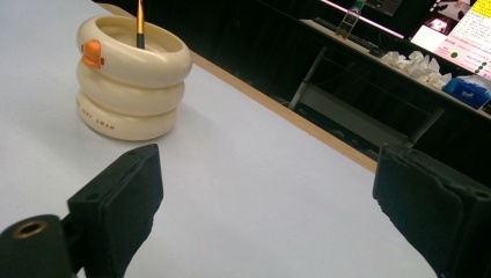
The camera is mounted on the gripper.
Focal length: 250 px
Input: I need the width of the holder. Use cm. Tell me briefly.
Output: I'd estimate 10.0 cm.
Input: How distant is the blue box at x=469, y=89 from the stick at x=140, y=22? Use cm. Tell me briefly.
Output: They're about 139.1 cm apart.
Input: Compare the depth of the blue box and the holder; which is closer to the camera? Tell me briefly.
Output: It looks like the holder is nearer.
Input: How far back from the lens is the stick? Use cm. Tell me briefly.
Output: Depth: 24.7 cm.
